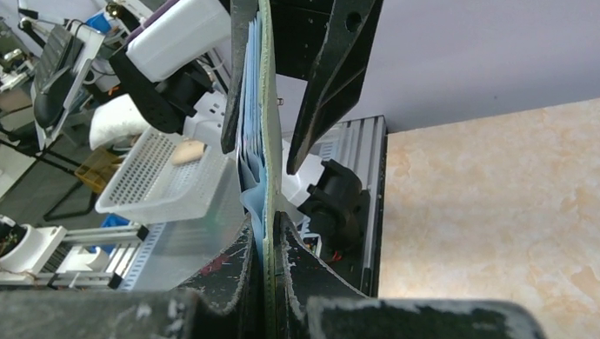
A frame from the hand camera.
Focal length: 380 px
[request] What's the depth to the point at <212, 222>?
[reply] I'd estimate 0.777 m.
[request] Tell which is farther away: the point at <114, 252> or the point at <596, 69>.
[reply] The point at <114, 252> is farther.
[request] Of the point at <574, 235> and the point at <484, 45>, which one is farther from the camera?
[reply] That would be the point at <484, 45>.
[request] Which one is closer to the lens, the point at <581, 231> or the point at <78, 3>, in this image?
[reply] The point at <581, 231> is in front.
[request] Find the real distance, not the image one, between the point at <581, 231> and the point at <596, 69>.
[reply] Approximately 0.314 m.
